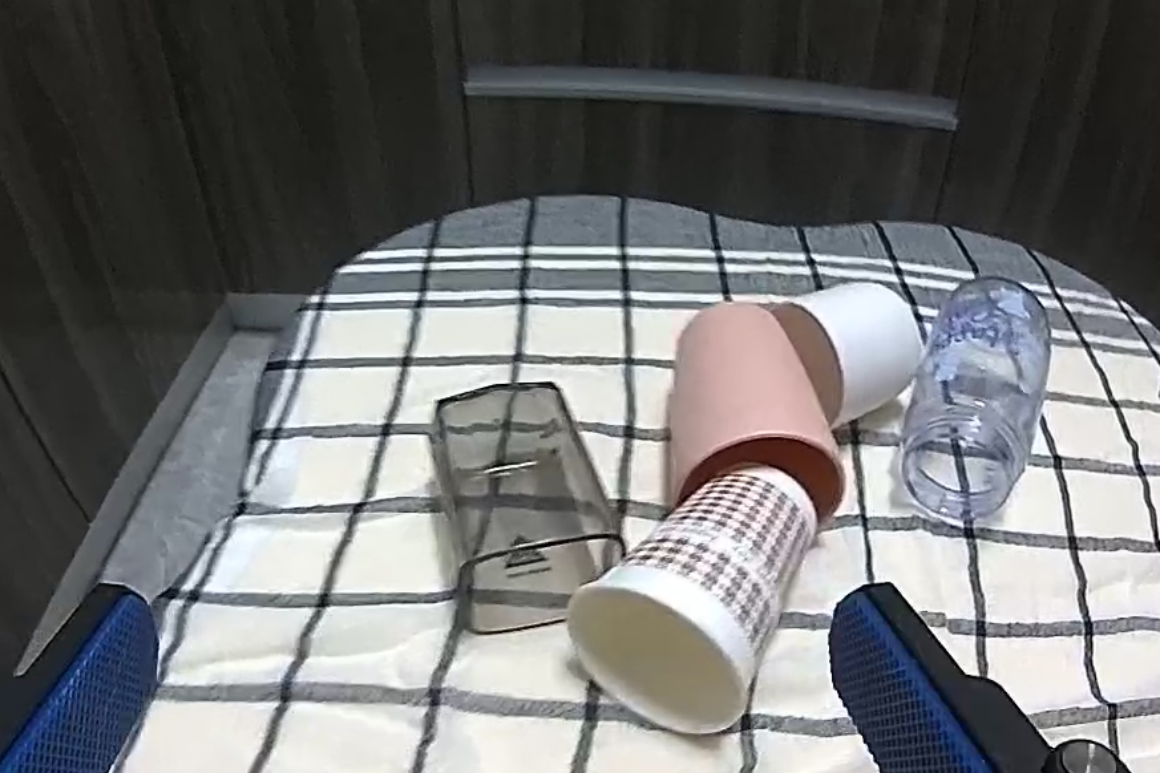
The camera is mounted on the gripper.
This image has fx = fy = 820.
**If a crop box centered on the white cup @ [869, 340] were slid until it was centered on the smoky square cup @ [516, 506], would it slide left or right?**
Left.

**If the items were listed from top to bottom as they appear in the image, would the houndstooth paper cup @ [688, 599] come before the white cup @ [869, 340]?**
No.

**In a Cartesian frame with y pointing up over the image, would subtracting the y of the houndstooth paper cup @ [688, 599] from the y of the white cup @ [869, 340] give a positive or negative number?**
Positive.

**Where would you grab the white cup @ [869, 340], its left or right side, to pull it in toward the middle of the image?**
Left.

